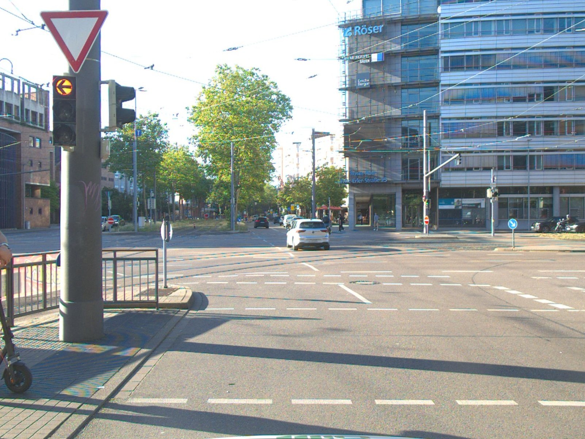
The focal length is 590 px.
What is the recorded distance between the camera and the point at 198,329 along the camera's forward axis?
27.1ft

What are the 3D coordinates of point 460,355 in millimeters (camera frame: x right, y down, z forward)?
(1934, 1485, 6805)

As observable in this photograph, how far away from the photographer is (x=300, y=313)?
953cm

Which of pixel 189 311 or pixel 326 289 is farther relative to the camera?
pixel 326 289

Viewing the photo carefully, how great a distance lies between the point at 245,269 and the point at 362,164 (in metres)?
47.8

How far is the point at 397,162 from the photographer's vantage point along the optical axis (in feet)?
207

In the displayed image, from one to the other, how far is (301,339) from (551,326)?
3.81 meters

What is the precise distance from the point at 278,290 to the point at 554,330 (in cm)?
583

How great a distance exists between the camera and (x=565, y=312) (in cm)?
999

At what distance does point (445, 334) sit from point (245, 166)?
71115mm

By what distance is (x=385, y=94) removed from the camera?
63404mm

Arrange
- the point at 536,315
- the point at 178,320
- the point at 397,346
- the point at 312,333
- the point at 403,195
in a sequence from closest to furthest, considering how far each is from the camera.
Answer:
1. the point at 397,346
2. the point at 312,333
3. the point at 178,320
4. the point at 536,315
5. the point at 403,195

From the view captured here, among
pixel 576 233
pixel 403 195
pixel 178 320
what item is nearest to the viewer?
pixel 178 320

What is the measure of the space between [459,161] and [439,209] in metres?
5.48

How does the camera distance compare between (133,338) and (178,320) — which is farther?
(178,320)

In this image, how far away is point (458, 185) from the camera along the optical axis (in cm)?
6033

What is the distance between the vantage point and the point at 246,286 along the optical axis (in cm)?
1331

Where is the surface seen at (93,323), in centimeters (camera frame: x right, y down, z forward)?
(-247, 124, 734)

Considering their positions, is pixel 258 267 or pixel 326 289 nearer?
pixel 326 289

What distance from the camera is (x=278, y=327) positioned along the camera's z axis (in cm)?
826

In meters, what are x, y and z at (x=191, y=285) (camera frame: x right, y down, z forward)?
(-2.34, 1.44, 13.61)

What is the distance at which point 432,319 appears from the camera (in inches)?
359

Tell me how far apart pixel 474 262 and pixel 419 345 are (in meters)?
13.4
